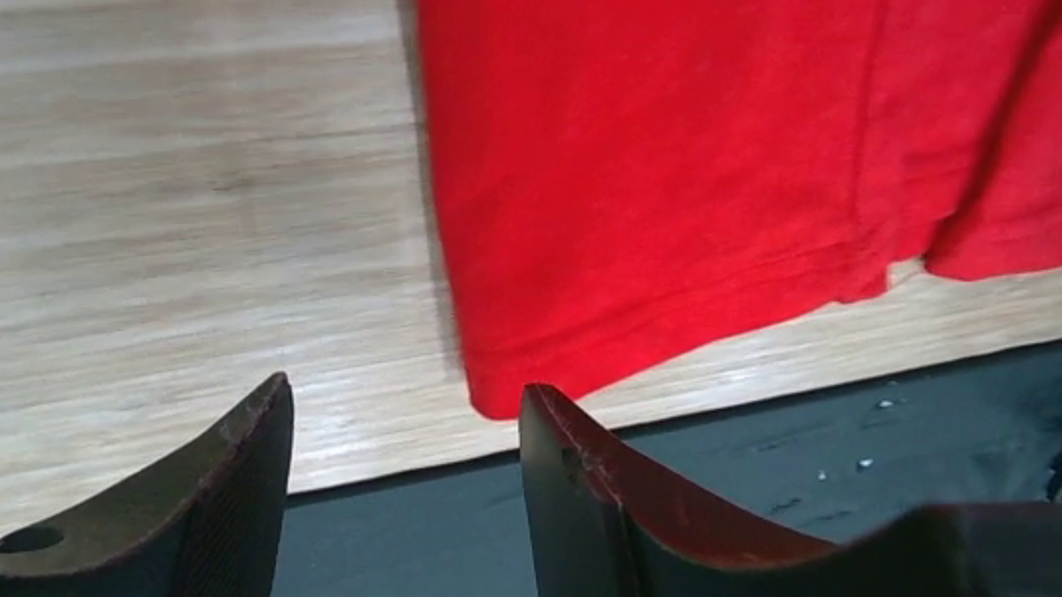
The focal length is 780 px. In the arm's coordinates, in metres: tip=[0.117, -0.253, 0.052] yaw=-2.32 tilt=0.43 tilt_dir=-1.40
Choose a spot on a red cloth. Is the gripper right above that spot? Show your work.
Red cloth: pixel (741, 64)
Going straight down, the gripper lands at: (367, 296)
Gap right in the image ≈ 0.085 m
Gap up in the image ≈ 0.050 m
Image right, in the arm's axes = (cos(yaw), sin(yaw)) = (cos(-2.32), sin(-2.32)) = (-0.681, -0.732)
Image up, in the arm's axes = (-sin(yaw), cos(yaw)) = (0.732, -0.681)
Move = gap right × image right + gap up × image up = 0.085 × (-0.681, -0.732) + 0.050 × (0.732, -0.681) = (-0.021, -0.096) m
New position = tip + move = (0.117, -0.253) + (-0.021, -0.096) = (0.096, -0.349) m
Distance to move = √((-0.021)² + (-0.096)²) = 0.098 m
Lined up (within 0.02 m)? 0.098 ≥ 0.02, so no
